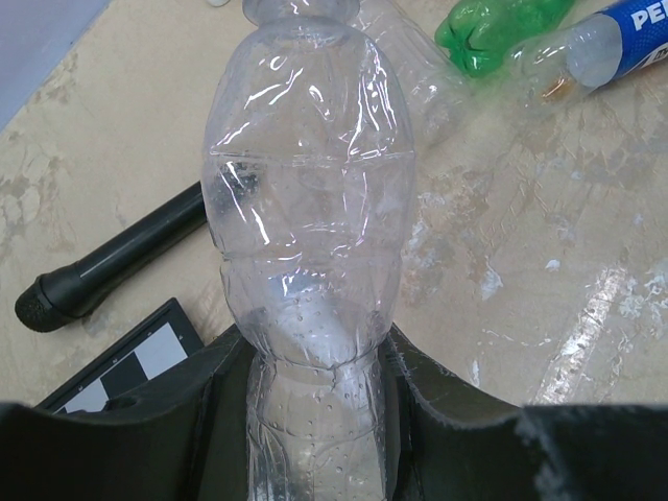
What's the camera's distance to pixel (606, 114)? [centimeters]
Its depth is about 32.7 centimeters.

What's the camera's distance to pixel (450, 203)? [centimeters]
Its depth is about 33.1 centimeters.

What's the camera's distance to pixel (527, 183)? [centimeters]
Its depth is about 32.3 centimeters.

